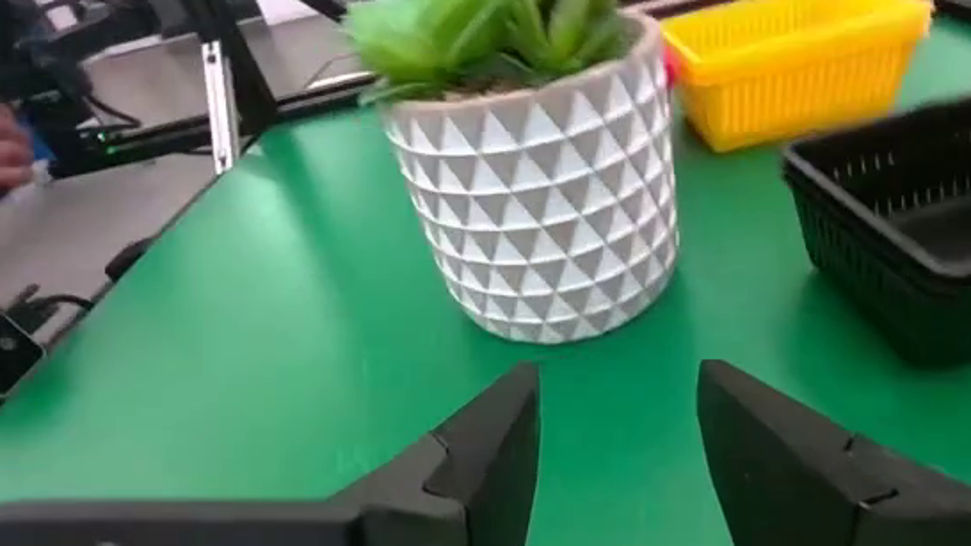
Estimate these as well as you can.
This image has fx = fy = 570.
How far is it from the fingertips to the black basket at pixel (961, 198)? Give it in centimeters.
29 cm away.
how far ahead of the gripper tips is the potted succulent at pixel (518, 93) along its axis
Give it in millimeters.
Around 129 mm forward.
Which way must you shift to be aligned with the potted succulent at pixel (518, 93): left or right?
For the potted succulent at pixel (518, 93), it's left.
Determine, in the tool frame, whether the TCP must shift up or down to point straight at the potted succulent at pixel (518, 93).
Shift up.
